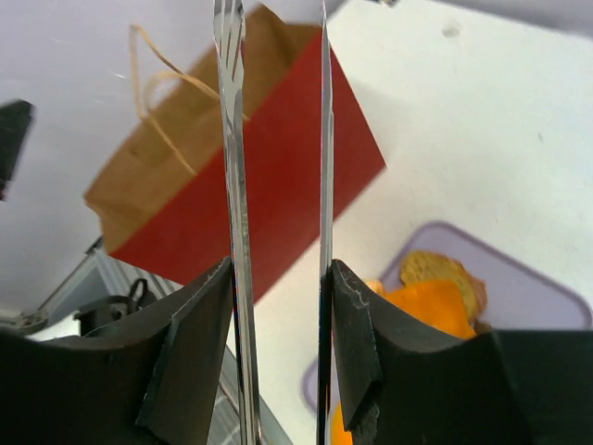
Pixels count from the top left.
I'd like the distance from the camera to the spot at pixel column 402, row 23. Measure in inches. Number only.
26.9
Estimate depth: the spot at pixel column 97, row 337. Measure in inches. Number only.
2.8
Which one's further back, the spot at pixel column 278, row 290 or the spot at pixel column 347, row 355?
spot at pixel column 278, row 290
